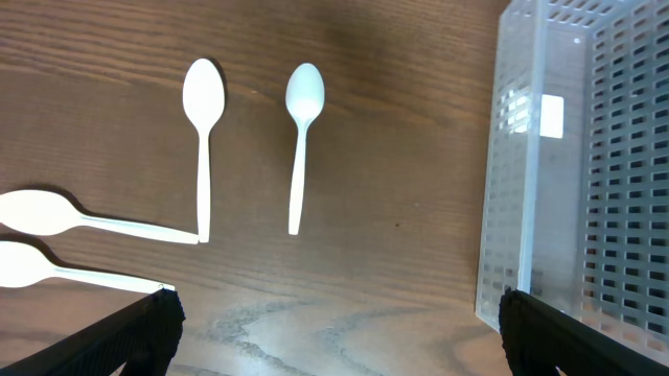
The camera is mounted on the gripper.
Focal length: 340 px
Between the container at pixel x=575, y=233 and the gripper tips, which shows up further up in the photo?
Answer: The container at pixel x=575, y=233 is further up in the photo.
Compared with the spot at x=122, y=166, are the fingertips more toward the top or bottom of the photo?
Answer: The fingertips are nearer the bottom of the photo than the spot at x=122, y=166.
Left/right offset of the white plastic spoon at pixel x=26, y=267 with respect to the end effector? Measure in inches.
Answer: That's 10.5 in to the left.
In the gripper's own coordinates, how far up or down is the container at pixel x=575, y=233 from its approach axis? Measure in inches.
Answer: You'd move 4.8 in down.
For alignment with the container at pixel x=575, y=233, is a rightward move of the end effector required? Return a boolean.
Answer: true
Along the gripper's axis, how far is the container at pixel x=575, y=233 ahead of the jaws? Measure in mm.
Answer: Approx. 220 mm.
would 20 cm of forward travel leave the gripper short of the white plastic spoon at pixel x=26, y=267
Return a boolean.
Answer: false
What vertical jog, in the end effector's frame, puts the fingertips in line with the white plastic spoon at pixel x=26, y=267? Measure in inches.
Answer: You'd move 4.6 in down.
